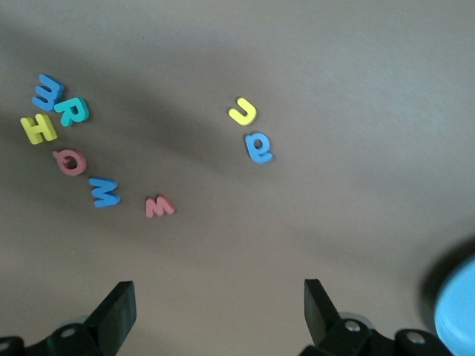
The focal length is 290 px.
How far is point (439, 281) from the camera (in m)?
0.353
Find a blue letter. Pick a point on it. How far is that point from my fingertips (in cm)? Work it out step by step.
Where the fingertips would meet: at (220, 283), depth ≈ 16.4 cm
Blue letter: at (261, 155), depth ≈ 31.8 cm
Ahead = object depth - fingertip depth = 31.8 - 16.4 = 15.4 cm
Right of the fingertips ≈ 3.6 cm
Down from the fingertips ≈ -8.6 cm
Distance = sqrt(ahead^2 + right^2 + down^2) = sqrt(15.4^2 + 3.6^2 + (-8.6)^2) = 18.0 cm
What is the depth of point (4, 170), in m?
0.362
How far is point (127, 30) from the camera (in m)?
0.289
